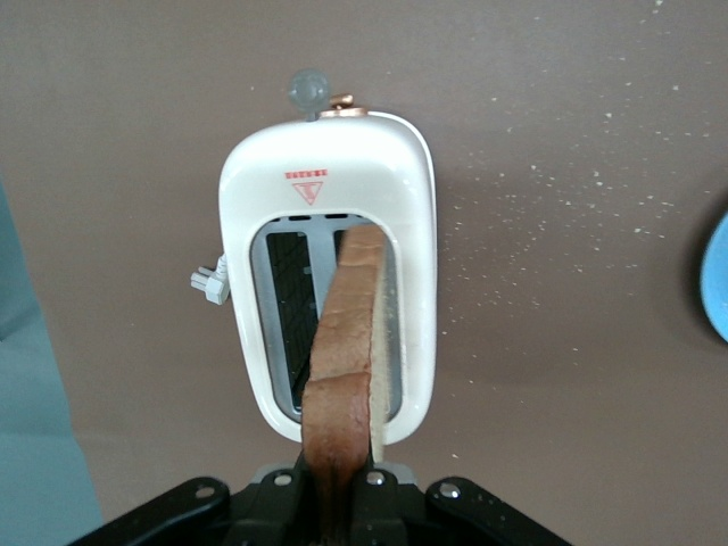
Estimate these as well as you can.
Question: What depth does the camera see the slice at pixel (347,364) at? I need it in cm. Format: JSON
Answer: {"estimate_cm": 14.3}

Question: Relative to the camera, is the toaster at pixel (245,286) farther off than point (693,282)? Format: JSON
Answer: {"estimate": false}

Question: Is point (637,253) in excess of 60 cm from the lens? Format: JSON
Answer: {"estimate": false}

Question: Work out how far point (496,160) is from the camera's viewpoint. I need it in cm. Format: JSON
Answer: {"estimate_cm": 38.2}

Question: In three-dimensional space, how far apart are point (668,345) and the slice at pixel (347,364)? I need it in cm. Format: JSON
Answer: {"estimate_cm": 41.0}

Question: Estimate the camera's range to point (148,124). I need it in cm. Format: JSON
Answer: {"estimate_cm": 40.4}

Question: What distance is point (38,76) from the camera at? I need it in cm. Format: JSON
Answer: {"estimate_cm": 39.9}

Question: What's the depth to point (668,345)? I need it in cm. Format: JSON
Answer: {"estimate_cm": 42.3}

